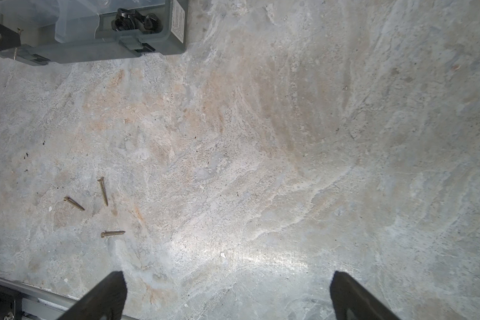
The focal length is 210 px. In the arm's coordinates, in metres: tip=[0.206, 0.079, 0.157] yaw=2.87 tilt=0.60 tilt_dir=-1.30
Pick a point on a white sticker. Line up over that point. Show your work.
White sticker: pixel (178, 20)
Where the gripper would land: (269, 216)
Offset right in the image ≈ -0.094 m
Offset up in the image ≈ 0.208 m
Image right, in the arm's axes = (cos(yaw), sin(yaw)) = (cos(2.87), sin(2.87)) = (-0.963, 0.268)
Image up, in the arm's axes = (-sin(yaw), cos(yaw)) = (-0.268, -0.963)
Move = offset right * image right + offset up * image up = -0.094 * (-0.963, 0.268) + 0.208 * (-0.268, -0.963) = (0.035, -0.225) m
Target = tip + move = (0.206, 0.079) + (0.035, -0.225) = (0.241, -0.146) m
Distance to move = sqrt(0.035^2 + (-0.225)^2) = 0.228 m
Lined up to begin with (within 0.02 m)? 0.228 >= 0.02, so no
